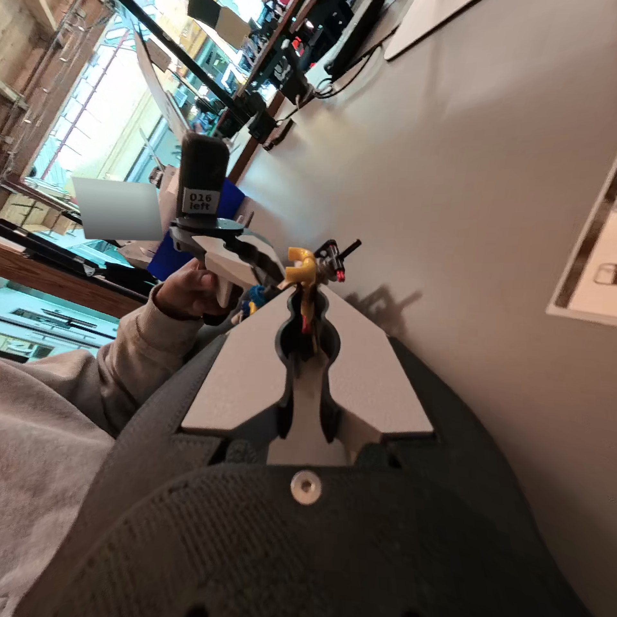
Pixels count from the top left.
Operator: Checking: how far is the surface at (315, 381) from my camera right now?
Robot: 0.6 feet.
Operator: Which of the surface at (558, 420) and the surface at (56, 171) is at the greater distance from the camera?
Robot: The surface at (56, 171).
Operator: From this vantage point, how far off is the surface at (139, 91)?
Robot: 15.9 feet.
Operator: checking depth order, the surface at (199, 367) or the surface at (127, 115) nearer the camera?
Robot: The surface at (199, 367).
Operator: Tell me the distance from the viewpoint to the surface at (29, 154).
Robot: 14.6 feet.
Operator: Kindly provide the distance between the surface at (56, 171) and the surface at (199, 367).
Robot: 23.7 feet.
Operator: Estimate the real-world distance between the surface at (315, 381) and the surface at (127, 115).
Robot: 23.0 feet.
